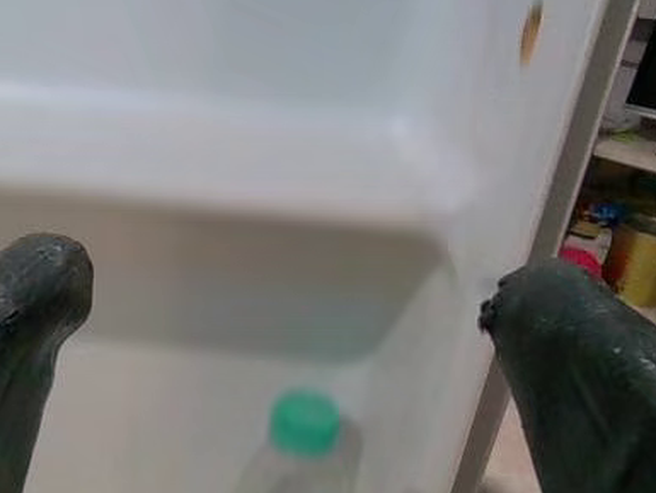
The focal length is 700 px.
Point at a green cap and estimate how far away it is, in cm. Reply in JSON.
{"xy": [304, 423], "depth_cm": 29.3}
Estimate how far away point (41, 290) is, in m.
0.085
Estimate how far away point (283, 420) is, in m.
0.296
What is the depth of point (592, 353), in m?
0.076
